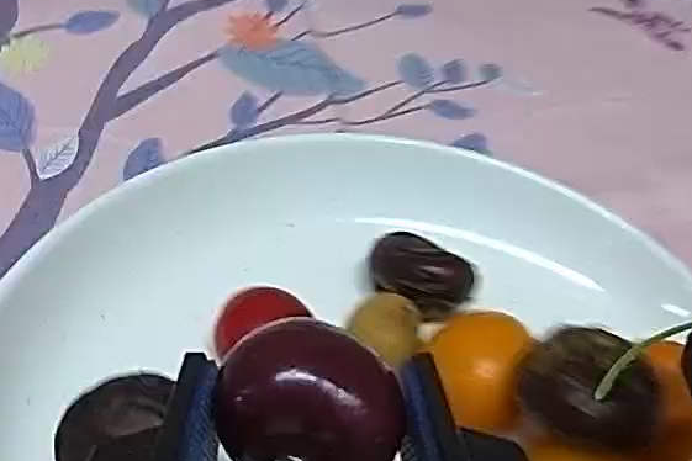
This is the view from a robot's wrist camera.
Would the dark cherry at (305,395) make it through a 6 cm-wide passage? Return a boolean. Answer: true
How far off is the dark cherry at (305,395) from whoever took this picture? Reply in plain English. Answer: It's about 10.5 cm away.
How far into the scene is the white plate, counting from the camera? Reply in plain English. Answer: It's roughly 22.9 cm from the lens.
